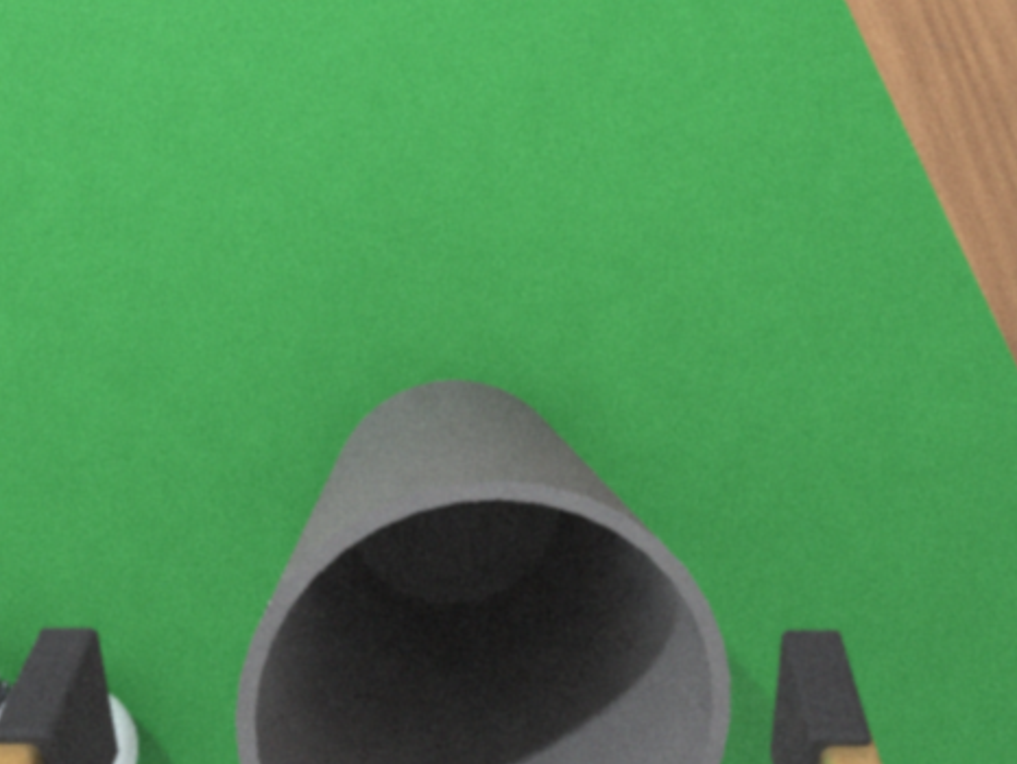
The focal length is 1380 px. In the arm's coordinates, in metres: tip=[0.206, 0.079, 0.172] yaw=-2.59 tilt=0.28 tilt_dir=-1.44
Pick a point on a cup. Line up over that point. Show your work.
Cup: at (479, 629)
Going straight down, the gripper lands at: (405, 326)
Gap right in the image ≈ 0.016 m
Gap up in the image ≈ -0.067 m
Image right, in the arm's axes = (cos(yaw), sin(yaw)) = (cos(-2.59), sin(-2.59)) = (-0.852, -0.524)
Image up, in the arm's axes = (-sin(yaw), cos(yaw)) = (0.524, -0.852)
Move = gap right * image right + gap up * image up = 0.016 * (-0.852, -0.524) + (-0.067) * (0.524, -0.852) = (-0.049, 0.049) m
Target = tip + move = (0.206, 0.079) + (-0.049, 0.049) = (0.157, 0.128) m
Length of the move = sqrt((-0.049)^2 + 0.049^2) = 0.069 m
Lined up to begin with (within 0.02 m)? 0.069 >= 0.02, so no
